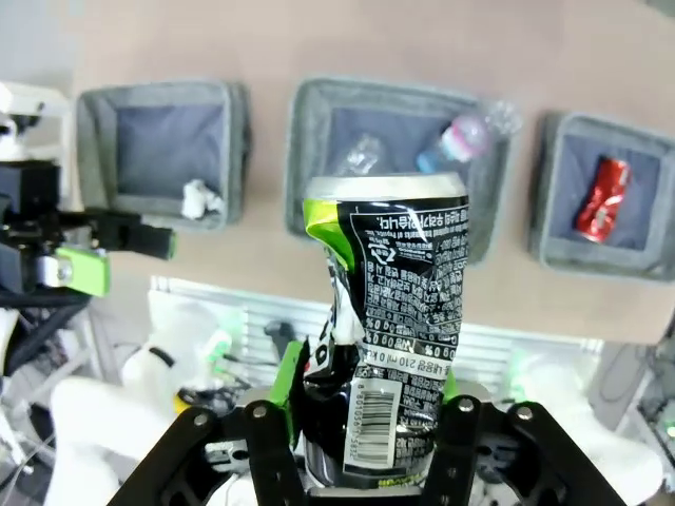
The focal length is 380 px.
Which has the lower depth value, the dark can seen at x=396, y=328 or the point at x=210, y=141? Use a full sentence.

Of the dark can seen at x=396, y=328 and the point at x=210, y=141, nearest the camera position is the dark can seen at x=396, y=328.

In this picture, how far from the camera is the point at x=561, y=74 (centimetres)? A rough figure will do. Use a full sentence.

The point at x=561, y=74 lies at roughly 45 centimetres from the camera.

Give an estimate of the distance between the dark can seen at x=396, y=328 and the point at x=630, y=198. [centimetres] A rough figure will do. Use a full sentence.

The Euclidean distance from the dark can seen at x=396, y=328 to the point at x=630, y=198 measures 61 centimetres.

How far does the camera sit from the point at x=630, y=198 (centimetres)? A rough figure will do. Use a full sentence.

The point at x=630, y=198 has a depth from the camera of 49 centimetres.

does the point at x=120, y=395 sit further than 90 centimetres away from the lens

No

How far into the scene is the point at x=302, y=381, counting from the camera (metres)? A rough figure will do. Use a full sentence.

The point at x=302, y=381 is at a depth of 0.12 metres.

